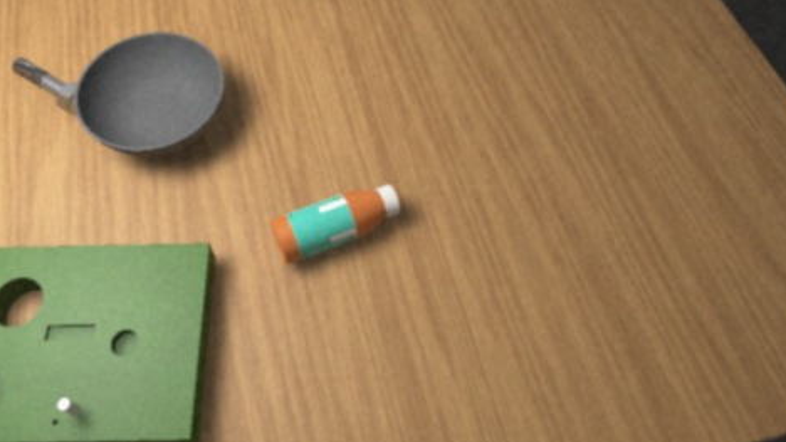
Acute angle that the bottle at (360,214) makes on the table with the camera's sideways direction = 25°
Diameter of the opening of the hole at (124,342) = 0.023 m
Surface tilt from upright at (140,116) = 89°
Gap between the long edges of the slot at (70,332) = 0.014 m
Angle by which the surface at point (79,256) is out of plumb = 90°
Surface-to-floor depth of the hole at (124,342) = 0.012 m
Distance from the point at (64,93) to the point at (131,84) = 0.070 m
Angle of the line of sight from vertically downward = 26°
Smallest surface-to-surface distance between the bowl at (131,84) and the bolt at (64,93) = 0.014 m
